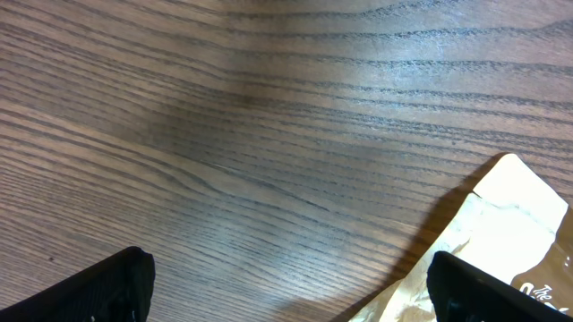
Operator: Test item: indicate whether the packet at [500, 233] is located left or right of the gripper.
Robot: Right
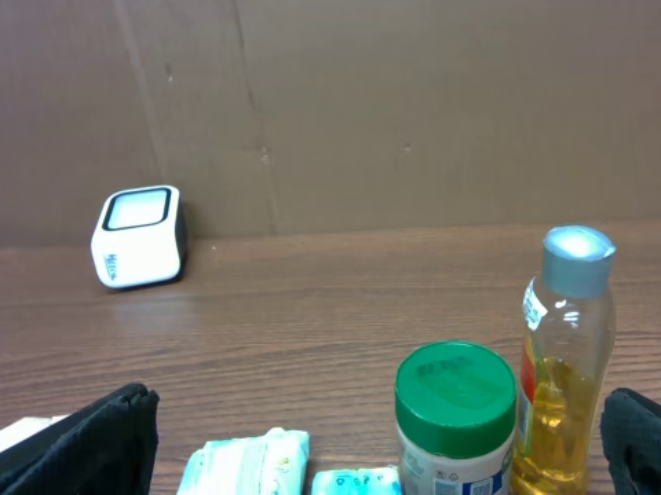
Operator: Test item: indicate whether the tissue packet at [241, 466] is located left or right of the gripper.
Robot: Left
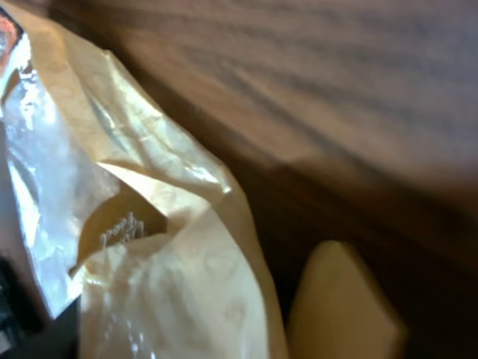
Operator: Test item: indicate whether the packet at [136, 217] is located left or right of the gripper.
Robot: Left
